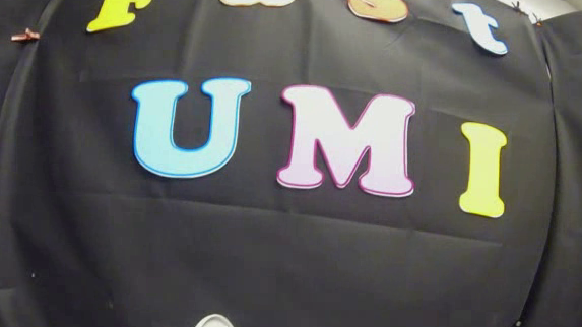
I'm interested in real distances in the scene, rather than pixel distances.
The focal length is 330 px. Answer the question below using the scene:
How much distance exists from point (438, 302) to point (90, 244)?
110.1 centimetres

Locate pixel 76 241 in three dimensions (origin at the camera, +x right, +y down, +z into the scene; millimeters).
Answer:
(-671, 243, 840)

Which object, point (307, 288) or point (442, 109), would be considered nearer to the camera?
point (307, 288)

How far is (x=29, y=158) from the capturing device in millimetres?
859

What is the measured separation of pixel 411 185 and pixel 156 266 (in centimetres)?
78.5

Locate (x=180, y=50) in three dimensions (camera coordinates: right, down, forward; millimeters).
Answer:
(-329, -437, 950)

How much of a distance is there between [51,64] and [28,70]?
0.11 meters

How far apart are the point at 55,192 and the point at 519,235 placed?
154.3cm

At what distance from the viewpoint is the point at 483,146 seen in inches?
36.41

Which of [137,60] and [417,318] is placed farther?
[137,60]

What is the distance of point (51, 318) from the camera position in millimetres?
794

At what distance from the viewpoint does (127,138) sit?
35.23 inches

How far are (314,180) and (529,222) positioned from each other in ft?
2.55

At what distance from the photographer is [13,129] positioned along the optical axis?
844mm

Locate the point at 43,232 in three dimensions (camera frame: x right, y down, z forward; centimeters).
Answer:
(-81.4, 20.6, 83.2)

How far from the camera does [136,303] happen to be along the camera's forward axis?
822 millimetres

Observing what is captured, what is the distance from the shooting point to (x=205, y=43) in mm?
957

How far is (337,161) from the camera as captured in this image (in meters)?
0.90

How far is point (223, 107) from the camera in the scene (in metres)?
0.92

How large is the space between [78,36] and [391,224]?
4.320ft

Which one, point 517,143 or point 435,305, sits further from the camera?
point 517,143
